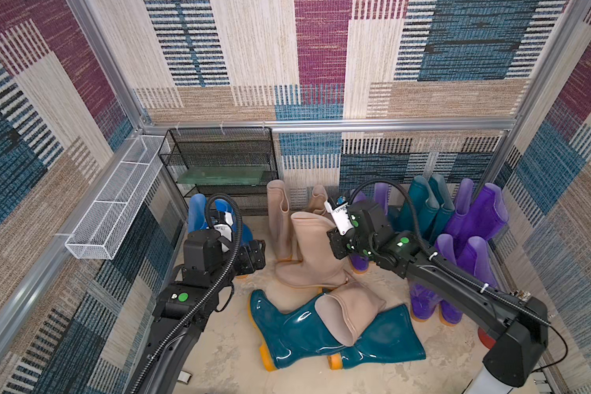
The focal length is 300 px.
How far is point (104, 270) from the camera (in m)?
0.796
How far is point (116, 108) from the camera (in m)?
0.856
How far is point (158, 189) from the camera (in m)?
1.068
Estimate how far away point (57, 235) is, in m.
0.643
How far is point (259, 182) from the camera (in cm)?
96.3
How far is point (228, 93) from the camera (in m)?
0.887
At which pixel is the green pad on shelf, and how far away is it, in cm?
(192, 175), 99.7 cm
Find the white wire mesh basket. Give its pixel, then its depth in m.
(99, 232), 0.719 m
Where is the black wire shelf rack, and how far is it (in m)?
(241, 165), 1.112 m
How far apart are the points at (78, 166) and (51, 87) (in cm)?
16.8
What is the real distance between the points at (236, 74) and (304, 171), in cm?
39.5
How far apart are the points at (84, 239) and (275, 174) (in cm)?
60.4
